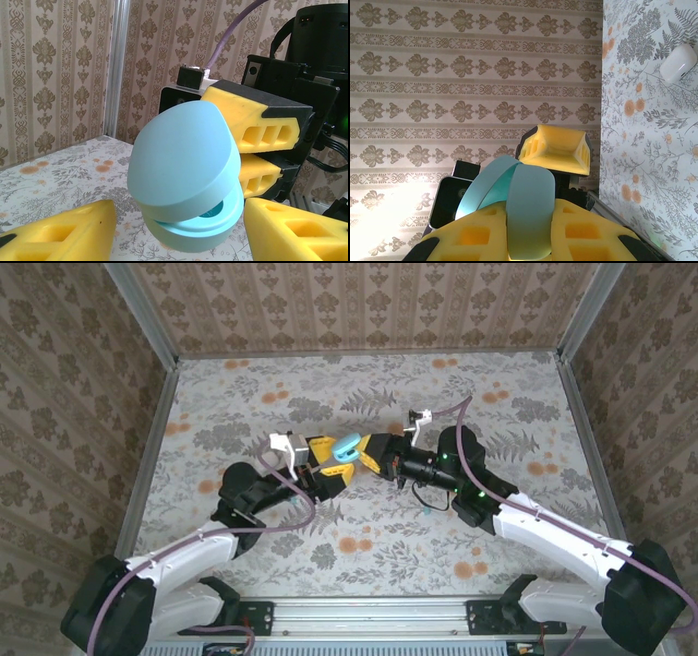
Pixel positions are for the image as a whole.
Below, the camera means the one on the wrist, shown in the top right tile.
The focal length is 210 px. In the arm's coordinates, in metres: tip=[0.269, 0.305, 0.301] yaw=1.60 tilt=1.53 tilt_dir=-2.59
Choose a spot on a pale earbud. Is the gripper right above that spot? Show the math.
Pale earbud: pixel (679, 62)
Going straight down, the gripper lands at: (528, 211)
Error right in the image ≈ -0.096 m (measured parallel to the ground, though from here the point appears right of the landing spot)
Error up in the image ≈ 0.250 m
Image right, in the arm's axes = (cos(yaw), sin(yaw)) = (cos(1.60), sin(1.60)) = (-0.029, 1.000)
Image up, in the arm's axes = (-sin(yaw), cos(yaw)) = (-1.000, -0.029)
Move = error right * image right + error up * image up = -0.096 * (-0.029, 1.000) + 0.250 * (-1.000, -0.029) = (-0.247, -0.103) m
New position = tip + move = (0.269, 0.305) + (-0.247, -0.103) = (0.022, 0.202) m
Distance to move = sqrt((-0.247)^2 + (-0.103)^2) = 0.268 m
Lined up (within 0.02 m)? 0.268 >= 0.02, so no
